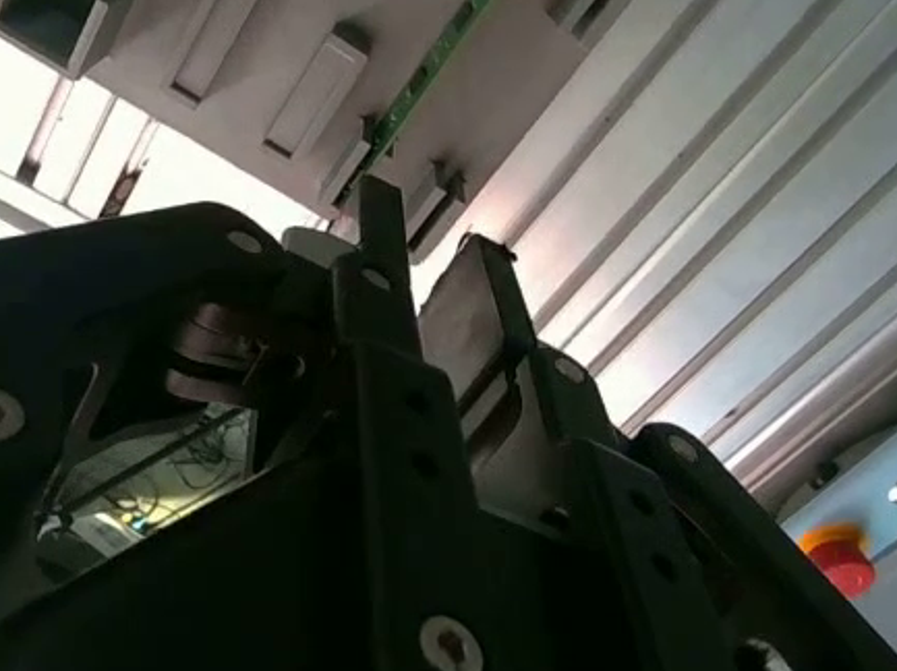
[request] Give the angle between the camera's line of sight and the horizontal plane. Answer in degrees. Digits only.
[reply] 55
